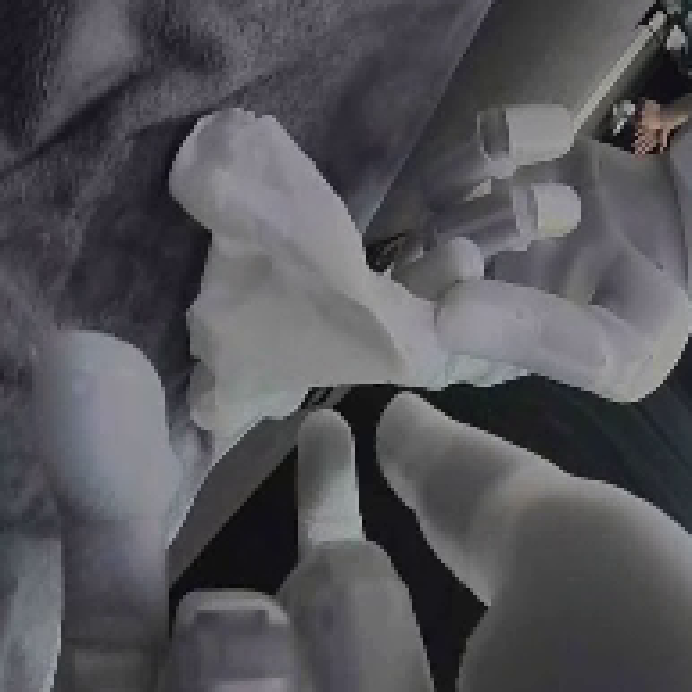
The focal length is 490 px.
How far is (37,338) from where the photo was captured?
116mm

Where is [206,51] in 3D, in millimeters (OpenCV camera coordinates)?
(-32, -54, 106)

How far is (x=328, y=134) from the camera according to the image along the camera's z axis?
0.188 m

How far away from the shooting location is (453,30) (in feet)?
0.678

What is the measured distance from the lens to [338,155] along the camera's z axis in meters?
0.205

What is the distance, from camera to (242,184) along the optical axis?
5.04 inches

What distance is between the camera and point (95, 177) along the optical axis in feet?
0.314

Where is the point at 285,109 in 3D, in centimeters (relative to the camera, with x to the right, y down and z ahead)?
(-2.1, -6.2, 15.7)

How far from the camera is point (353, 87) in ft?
0.590

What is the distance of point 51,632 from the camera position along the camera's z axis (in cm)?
19.3

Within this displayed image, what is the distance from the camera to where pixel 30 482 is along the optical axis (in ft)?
0.454

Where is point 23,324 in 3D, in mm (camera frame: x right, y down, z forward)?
(-78, -9, 108)

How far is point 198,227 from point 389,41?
0.087 m
